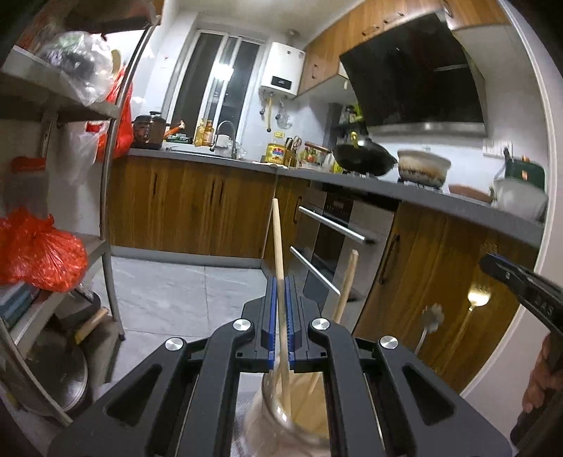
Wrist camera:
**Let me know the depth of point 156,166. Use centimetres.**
about 120.5 centimetres

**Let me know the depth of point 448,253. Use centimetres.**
about 38.4 centimetres

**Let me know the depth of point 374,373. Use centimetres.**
about 5.8 centimetres

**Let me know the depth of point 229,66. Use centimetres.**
about 168.4 centimetres

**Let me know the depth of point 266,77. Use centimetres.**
about 158.2 centimetres

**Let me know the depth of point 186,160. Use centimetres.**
about 126.2 centimetres

